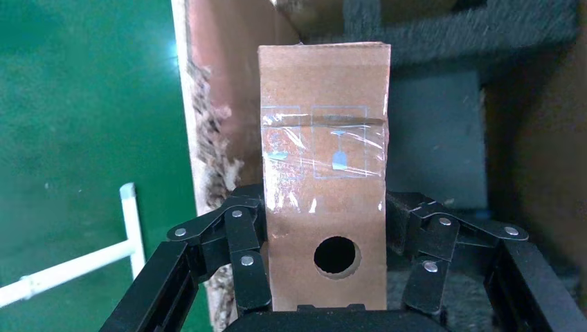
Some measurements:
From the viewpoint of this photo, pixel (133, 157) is 461 mm away.
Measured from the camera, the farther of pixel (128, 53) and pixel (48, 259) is pixel (48, 259).
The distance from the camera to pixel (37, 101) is 494 mm.
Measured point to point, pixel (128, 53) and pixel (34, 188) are 311 mm apart.
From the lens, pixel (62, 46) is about 463 mm away.
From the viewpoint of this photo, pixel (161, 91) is 431 mm away.
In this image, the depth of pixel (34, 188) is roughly 527 mm.
